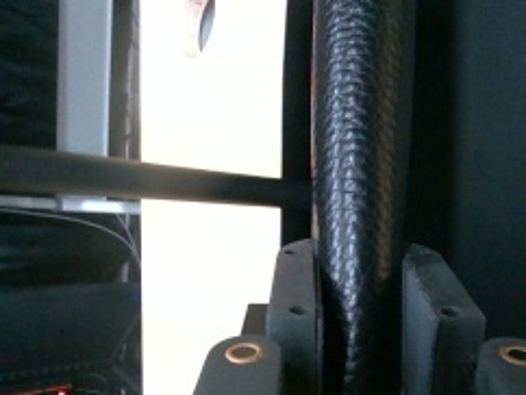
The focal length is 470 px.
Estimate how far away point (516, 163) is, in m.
0.158
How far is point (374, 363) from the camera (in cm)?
9.2
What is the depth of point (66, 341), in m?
1.588
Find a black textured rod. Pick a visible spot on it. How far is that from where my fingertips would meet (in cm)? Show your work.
Where the fingertips would meet: at (349, 285), depth ~ 11.4 cm
Black textured rod: at (364, 20), depth ~ 9.5 cm
Ahead = object depth - fingertip depth = 9.5 - 11.4 = -1.9 cm
Right of the fingertips ~ 0.2 cm
Down from the fingertips ~ -5.5 cm
Distance = sqrt(ahead**2 + right**2 + down**2) = sqrt((-1.9)**2 + 0.2**2 + (-5.5)**2) = 5.8 cm
